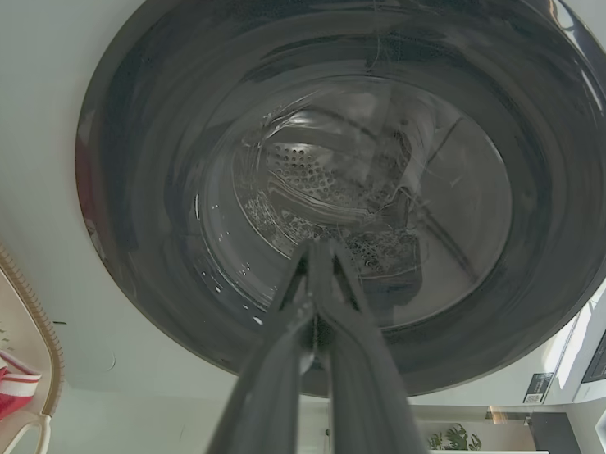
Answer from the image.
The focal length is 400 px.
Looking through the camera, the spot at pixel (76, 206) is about 41.3 centimetres away.
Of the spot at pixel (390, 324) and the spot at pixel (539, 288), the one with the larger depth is the spot at pixel (390, 324).
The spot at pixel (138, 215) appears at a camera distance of 37.7 centimetres.
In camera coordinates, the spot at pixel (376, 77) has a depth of 31.4 centimetres.
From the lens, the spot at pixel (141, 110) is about 32.9 centimetres away.
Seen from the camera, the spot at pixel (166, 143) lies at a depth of 34.9 centimetres.
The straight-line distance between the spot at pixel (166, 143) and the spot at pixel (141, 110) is 3.4 centimetres.
